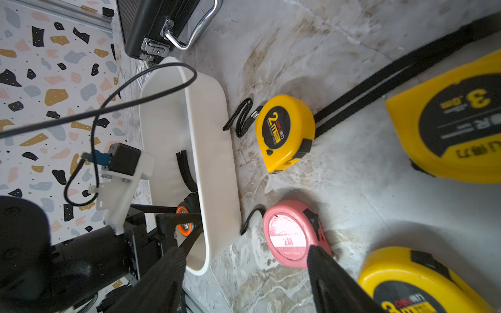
> Should the hand be moved left or right to match up with the pink tape measure?
right
> How far ahead along the tool axis is the pink tape measure from the TCP?
5.8cm
> The black briefcase: offset from the fingertips, in the hand frame?
13.8cm to the left; 13.7cm up; 24.7cm forward
